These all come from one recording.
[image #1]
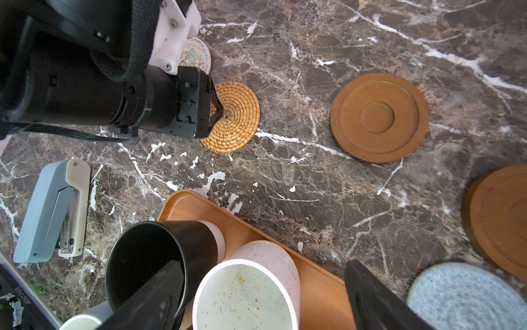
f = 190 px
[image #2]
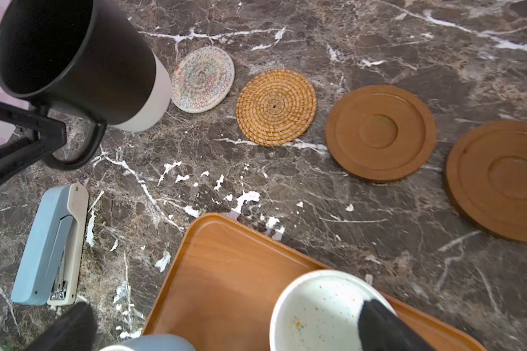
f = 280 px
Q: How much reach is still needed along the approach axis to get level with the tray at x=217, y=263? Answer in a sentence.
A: It's 17.6 centimetres.
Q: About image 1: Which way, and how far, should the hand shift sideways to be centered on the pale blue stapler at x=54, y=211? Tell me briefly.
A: Roughly 31.6 centimetres to the left.
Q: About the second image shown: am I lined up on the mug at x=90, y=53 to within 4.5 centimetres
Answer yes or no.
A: No
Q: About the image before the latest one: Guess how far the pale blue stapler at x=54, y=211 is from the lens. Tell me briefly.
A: Estimated at 28.4 centimetres.
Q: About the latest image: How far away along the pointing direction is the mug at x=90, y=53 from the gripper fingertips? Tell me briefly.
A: 11.2 centimetres more.
